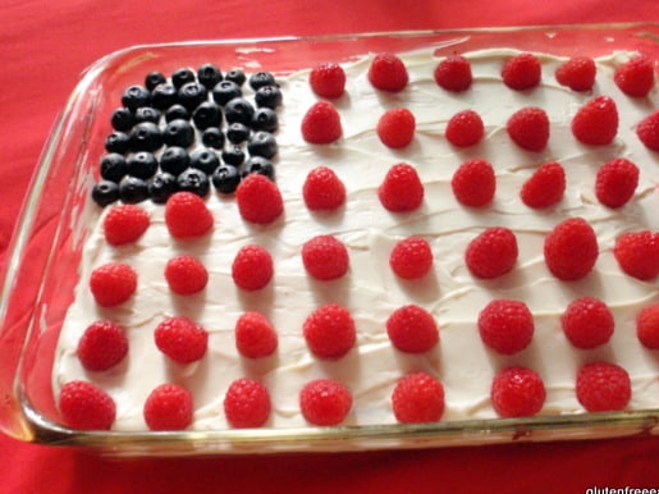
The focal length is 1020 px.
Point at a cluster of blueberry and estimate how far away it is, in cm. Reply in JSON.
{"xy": [188, 135], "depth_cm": 42.5}
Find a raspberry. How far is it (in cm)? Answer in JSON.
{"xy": [571, 250], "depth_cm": 37.8}
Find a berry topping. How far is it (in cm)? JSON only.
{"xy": [506, 325], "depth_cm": 36.3}
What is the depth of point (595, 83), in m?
0.45
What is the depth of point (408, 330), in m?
0.36
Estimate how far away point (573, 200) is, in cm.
41.0
